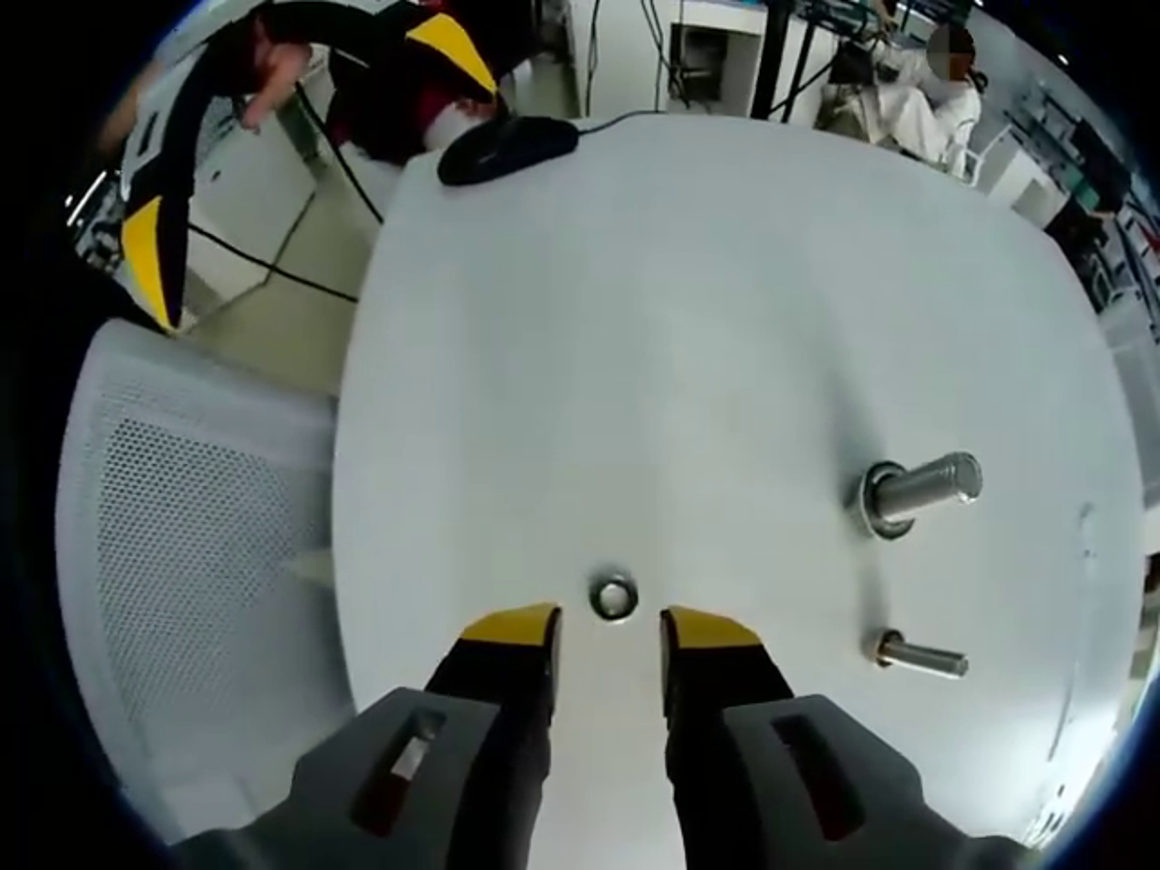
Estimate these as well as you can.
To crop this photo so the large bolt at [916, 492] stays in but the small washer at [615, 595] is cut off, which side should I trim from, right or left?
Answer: Left
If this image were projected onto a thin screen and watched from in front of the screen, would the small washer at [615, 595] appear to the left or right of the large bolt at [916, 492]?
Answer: Left
